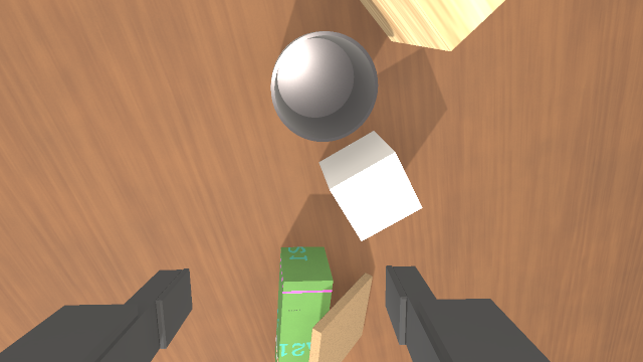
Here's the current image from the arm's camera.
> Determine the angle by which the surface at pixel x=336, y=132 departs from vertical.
4 deg.
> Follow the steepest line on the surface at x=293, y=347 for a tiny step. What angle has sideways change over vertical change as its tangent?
90 deg.
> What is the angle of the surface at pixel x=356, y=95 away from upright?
7 deg.
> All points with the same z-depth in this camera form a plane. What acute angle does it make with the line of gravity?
64 deg.
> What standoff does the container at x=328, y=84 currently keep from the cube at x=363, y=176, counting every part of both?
22 mm.
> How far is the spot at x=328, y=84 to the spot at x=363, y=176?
65 mm.
